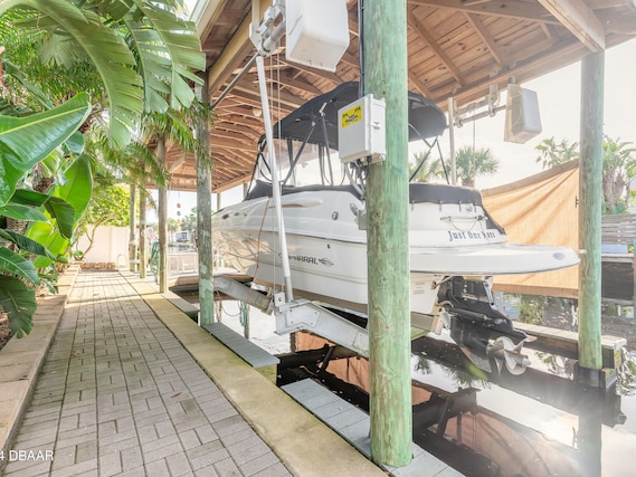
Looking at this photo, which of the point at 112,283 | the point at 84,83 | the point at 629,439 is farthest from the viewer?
the point at 112,283

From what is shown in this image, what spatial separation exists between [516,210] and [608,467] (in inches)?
141

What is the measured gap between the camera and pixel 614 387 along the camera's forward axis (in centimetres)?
351

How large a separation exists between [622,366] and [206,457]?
5219 mm

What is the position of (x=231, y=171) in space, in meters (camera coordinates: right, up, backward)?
(-2.54, 1.98, -10.12)

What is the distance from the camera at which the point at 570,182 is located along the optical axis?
444 centimetres

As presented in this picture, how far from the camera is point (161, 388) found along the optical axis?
2678 mm

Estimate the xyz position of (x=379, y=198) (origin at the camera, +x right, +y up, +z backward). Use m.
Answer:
(0.31, 0.20, -1.69)

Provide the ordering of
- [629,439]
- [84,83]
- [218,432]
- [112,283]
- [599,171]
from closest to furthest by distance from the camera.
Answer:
[218,432] → [629,439] → [599,171] → [84,83] → [112,283]

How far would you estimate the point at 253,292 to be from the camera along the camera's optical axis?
3.84 m

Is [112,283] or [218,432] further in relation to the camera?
[112,283]

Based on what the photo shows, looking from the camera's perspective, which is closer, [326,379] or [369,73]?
[369,73]

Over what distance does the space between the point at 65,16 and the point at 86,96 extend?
1356 millimetres

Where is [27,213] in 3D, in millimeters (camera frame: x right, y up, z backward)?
(-2062, 174, -2448)

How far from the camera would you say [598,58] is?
3.50 m

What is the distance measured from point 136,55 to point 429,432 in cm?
471

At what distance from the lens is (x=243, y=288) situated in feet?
13.4

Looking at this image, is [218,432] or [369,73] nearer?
[369,73]

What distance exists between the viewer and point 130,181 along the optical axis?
7.87 metres

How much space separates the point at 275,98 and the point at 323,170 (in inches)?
56.1

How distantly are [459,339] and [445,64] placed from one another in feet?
11.2

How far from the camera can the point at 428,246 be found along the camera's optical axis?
2.80m

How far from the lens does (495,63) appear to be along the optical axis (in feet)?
14.2
